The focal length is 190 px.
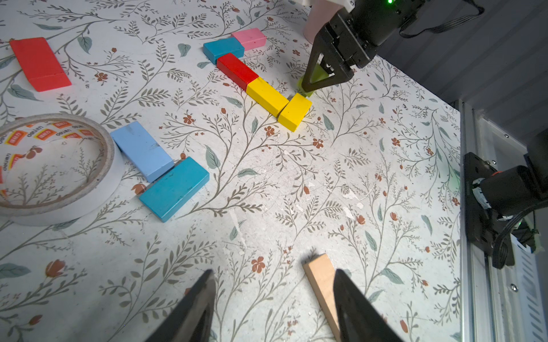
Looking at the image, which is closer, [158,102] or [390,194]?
[158,102]

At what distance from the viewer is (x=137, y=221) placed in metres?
0.175

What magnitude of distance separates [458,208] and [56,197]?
1.684ft

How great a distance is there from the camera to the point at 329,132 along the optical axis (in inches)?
11.98

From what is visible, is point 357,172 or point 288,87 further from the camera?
point 288,87

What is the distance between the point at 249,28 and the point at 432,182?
42.4cm

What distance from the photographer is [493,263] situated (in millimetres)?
268

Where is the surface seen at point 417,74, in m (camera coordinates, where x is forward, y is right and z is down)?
(0.520, 0.391, -0.245)

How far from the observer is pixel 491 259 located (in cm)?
28.4

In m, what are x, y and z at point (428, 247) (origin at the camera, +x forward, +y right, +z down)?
(0.259, 0.210, 0.097)

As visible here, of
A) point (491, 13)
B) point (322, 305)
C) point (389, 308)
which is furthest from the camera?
point (491, 13)

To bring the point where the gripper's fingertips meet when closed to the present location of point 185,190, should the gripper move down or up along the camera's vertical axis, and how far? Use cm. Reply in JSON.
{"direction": "up", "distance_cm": 3.2}

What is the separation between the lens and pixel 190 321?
0.069m

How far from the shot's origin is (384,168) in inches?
11.98

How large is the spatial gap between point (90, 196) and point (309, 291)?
0.692 ft

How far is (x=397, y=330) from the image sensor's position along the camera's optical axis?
199 millimetres

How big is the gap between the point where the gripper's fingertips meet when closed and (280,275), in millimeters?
106

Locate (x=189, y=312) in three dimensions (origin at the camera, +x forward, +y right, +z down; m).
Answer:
(0.069, -0.030, 0.048)

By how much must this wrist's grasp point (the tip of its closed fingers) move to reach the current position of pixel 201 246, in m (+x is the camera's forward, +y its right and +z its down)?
(0.086, -0.068, 0.017)

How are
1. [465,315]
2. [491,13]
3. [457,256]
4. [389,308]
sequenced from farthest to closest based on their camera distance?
1. [491,13]
2. [457,256]
3. [465,315]
4. [389,308]

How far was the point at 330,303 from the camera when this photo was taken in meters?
0.179

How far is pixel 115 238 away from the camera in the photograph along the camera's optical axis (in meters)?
0.165

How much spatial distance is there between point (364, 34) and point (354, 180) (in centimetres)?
16.8

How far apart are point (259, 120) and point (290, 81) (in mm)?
111

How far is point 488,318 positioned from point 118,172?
17.67 inches

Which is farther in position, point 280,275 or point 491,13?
point 491,13

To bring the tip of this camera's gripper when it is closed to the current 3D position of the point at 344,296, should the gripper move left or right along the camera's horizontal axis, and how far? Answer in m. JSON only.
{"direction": "right", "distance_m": 0.030}
